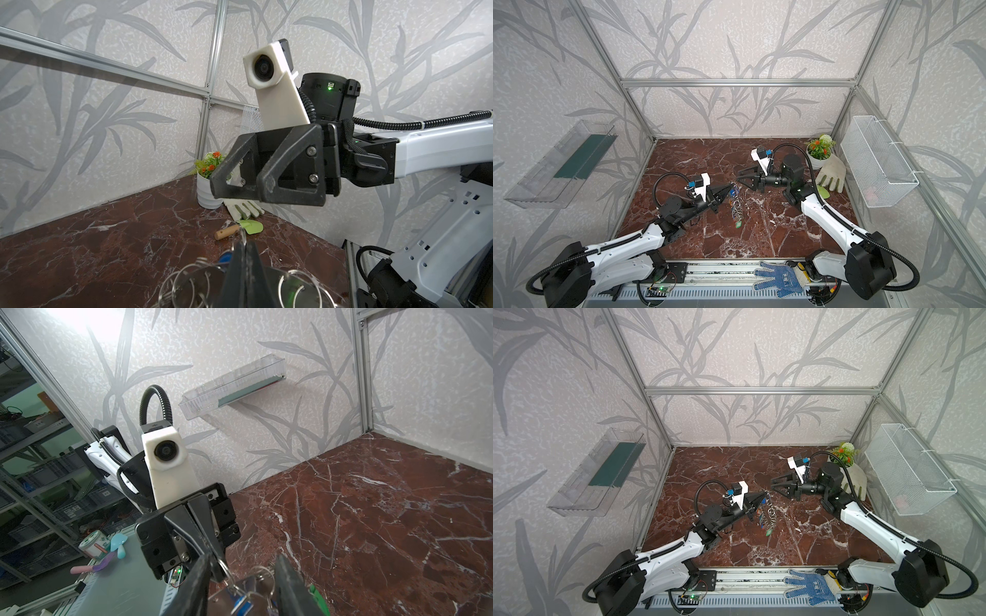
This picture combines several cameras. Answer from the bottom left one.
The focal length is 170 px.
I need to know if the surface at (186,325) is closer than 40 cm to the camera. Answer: No
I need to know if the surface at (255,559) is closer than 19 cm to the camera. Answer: No
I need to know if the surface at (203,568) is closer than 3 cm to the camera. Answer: No
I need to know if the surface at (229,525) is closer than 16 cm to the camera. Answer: No
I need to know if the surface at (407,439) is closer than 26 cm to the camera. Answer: No
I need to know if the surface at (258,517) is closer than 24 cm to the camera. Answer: No
